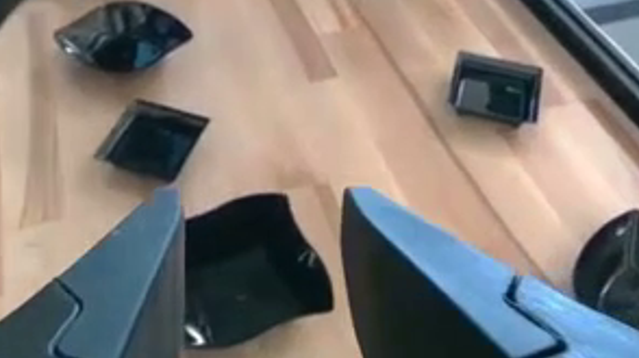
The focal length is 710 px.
Question: How much farther off is the spot at <18, 50> than the spot at <574, 280>? Roughly is fine.
Answer: 5 inches

Question: what depth is the spot at <127, 161> at
Roughly is fine.
Answer: 19 inches

Question: I need the depth offset of the spot at <614, 35> relative to the spot at <422, 79>, please. Roughly is fine.
Answer: 54 inches

Question: Can you tell how far the spot at <57, 129> is from the camera? Roughly is fine.
Answer: 20 inches

Question: Along the viewing direction, how far away is the spot at <129, 198>? Roughly is fine.
Answer: 18 inches

